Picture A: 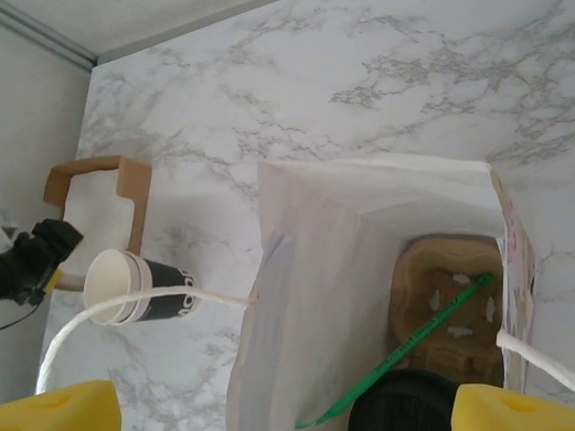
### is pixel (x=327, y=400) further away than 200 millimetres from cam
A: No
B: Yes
B

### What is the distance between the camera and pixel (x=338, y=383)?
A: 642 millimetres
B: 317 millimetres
B

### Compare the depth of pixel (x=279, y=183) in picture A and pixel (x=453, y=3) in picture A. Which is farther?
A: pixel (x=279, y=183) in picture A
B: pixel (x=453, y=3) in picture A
B

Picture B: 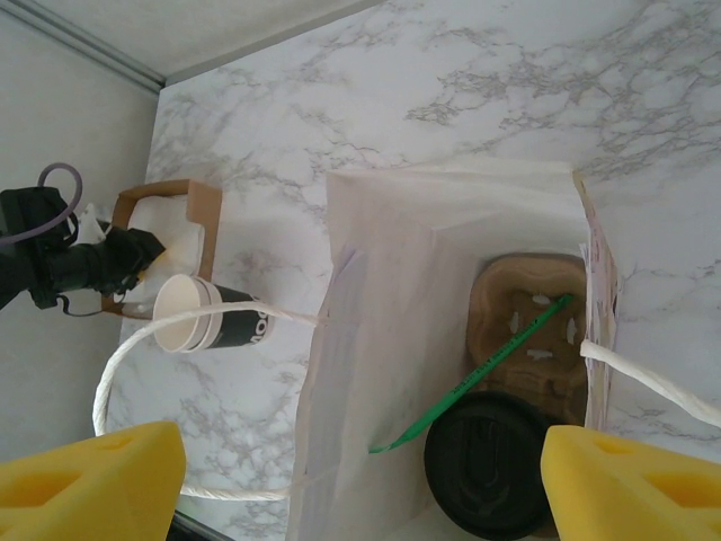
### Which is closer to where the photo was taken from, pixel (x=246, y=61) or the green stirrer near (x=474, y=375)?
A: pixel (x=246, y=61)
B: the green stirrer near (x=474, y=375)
B

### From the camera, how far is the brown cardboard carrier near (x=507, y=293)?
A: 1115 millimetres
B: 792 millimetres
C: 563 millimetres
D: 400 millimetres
D

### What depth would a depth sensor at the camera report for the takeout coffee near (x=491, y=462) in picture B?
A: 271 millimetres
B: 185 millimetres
A

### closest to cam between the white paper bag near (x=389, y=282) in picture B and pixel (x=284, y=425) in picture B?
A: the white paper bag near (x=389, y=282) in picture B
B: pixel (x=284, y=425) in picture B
A

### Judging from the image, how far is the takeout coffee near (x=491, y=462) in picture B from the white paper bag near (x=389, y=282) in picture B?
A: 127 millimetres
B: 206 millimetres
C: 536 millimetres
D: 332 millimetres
A

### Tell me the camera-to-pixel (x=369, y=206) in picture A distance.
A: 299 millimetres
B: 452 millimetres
A

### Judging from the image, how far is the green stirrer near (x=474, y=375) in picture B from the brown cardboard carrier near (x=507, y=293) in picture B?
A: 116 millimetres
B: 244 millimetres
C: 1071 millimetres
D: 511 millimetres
A

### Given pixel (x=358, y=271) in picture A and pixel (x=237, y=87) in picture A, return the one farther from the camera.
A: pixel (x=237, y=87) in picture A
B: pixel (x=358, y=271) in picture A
A

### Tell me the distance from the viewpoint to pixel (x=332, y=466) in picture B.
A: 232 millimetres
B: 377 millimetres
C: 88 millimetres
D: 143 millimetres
A

